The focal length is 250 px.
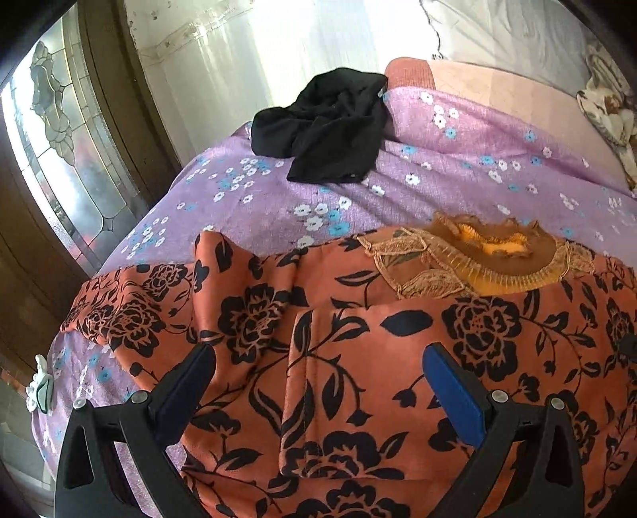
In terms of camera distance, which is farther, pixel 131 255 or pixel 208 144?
pixel 208 144

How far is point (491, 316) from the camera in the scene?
0.479ft

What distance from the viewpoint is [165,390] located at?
6.8cm

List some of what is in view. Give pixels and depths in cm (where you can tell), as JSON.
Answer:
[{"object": "stained-glass door", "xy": [60, 140]}, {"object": "crumpled black garment", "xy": [327, 128], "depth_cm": 35.2}, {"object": "purple flowered bedsheet", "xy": [458, 159], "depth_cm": 32.2}]

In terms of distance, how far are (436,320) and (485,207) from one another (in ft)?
0.675

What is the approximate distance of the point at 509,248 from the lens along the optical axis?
189mm

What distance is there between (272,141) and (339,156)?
0.401ft

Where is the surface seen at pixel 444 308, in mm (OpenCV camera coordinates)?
(88, 23, 153)

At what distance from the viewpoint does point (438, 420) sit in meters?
0.112

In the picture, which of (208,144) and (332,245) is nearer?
(332,245)

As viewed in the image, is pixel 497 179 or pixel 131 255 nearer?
pixel 497 179

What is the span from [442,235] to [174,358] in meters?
0.260

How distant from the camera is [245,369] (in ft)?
0.508

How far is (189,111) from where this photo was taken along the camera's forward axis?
0.751 meters

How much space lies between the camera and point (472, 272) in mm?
183

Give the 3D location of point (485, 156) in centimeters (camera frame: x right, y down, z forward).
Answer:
(28.0, -19.6, 30.3)

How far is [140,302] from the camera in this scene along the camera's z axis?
0.663 feet

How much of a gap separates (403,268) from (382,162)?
0.763 ft
